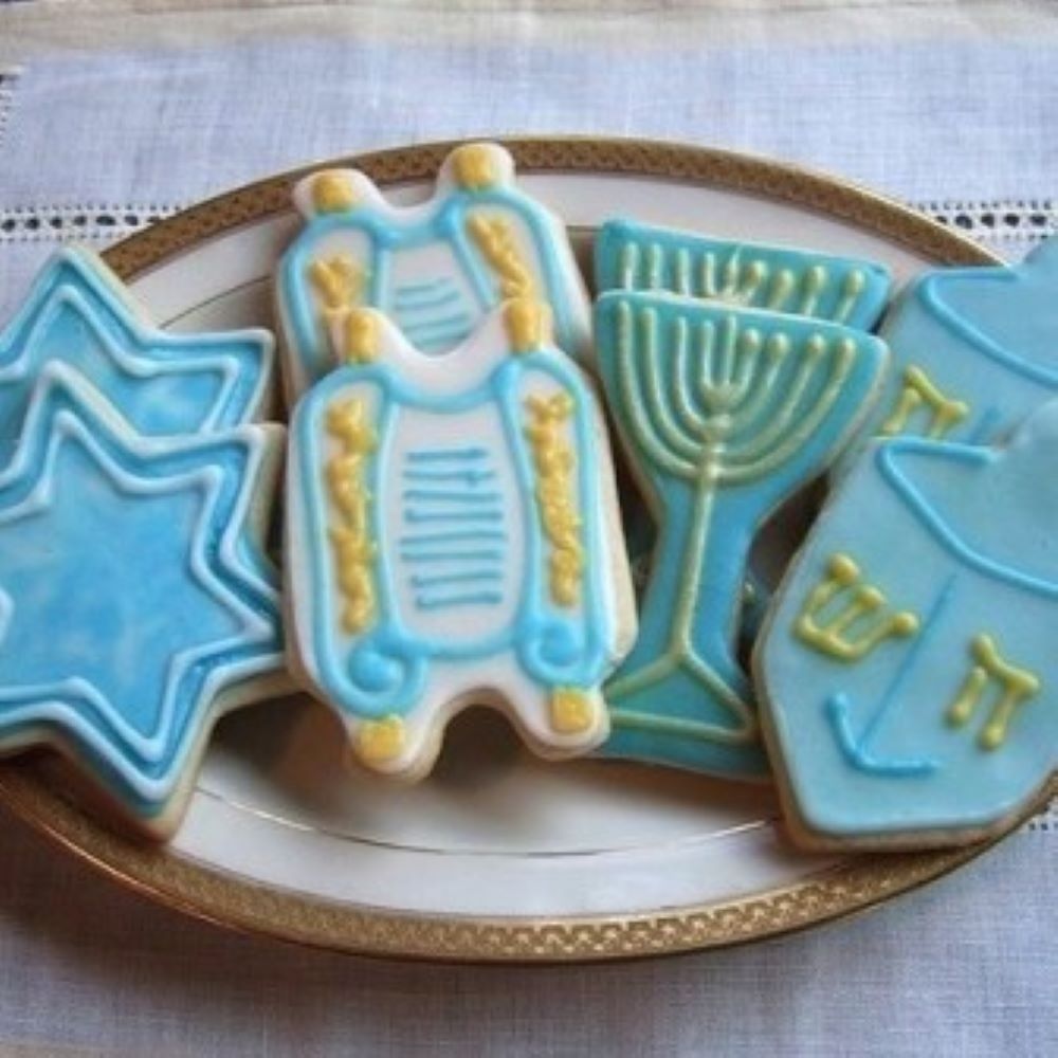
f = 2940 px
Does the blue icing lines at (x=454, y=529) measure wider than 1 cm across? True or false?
True.

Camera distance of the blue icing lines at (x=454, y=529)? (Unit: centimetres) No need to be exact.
64 cm.

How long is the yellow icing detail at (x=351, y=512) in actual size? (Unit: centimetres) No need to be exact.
5 cm.

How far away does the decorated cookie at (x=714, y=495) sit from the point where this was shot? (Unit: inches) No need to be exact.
26 in.

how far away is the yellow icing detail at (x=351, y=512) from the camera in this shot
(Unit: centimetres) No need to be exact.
64 cm.

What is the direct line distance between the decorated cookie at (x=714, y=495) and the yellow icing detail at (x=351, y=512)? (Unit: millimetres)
80 mm.

